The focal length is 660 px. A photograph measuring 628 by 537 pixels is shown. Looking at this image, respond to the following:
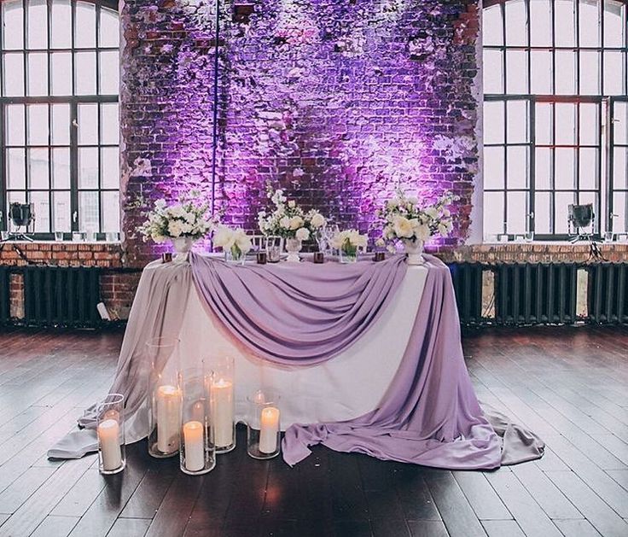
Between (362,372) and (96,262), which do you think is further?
(96,262)

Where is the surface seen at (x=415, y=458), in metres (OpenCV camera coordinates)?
(0.50, 0.94, 3.27)

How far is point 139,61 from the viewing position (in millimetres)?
6555

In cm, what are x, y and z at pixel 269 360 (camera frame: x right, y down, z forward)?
(-25, 52, 372)

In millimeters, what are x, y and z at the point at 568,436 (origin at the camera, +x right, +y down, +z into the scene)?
(1402, 925, 3627)

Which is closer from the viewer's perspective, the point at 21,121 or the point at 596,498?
the point at 596,498

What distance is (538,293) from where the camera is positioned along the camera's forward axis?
669 centimetres

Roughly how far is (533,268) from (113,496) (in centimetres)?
503

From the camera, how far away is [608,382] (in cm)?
470

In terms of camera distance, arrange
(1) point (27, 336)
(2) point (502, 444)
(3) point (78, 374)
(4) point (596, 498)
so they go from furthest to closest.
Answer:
(1) point (27, 336)
(3) point (78, 374)
(2) point (502, 444)
(4) point (596, 498)

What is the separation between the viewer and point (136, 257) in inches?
265

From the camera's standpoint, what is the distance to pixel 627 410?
4.07 m

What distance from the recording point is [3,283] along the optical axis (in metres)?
6.79

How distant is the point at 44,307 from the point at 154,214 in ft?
11.0

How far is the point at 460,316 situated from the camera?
261 inches

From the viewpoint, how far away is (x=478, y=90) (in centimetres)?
660

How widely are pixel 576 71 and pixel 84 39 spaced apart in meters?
5.40

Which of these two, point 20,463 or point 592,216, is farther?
point 592,216

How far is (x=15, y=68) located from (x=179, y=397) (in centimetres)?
562

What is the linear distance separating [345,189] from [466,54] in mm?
1808

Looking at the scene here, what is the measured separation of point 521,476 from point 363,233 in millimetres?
3662

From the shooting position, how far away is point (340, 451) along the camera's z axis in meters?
3.39

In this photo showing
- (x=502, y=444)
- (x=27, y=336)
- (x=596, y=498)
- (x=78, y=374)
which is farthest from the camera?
(x=27, y=336)
